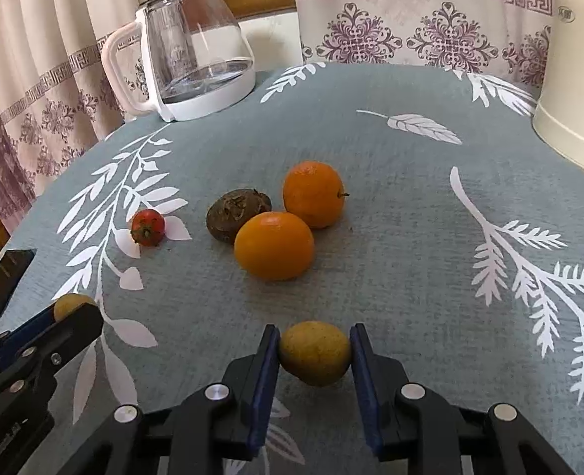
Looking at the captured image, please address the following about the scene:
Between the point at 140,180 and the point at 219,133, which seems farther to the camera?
the point at 219,133

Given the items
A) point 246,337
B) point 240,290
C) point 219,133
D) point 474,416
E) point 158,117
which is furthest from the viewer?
point 158,117

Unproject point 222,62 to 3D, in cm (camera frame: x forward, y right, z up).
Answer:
(35.4, -9.5, 23.0)

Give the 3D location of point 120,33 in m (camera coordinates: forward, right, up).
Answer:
(0.277, -0.217, 0.253)

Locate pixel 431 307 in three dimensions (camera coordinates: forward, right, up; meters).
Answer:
(0.136, 0.067, -0.033)

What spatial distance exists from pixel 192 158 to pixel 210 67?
0.160 metres

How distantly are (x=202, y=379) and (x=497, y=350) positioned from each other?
0.140m

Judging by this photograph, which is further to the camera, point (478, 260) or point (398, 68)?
point (398, 68)

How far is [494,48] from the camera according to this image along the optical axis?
0.326m

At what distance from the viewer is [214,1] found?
11.94 inches

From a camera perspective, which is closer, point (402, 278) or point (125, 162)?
point (402, 278)

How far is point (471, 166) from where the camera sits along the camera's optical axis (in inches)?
7.88

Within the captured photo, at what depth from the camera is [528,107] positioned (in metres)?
0.272

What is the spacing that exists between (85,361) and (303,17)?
1.664 ft

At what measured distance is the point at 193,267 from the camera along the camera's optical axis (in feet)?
0.611

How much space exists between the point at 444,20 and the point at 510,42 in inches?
4.32

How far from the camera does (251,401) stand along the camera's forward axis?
0.076m

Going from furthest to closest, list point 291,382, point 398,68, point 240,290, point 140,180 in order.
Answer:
point 398,68
point 140,180
point 240,290
point 291,382

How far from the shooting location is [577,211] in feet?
0.502

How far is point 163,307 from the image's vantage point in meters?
0.168

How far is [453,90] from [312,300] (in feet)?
1.045

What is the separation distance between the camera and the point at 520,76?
0.347 meters

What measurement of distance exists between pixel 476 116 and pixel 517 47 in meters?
0.250
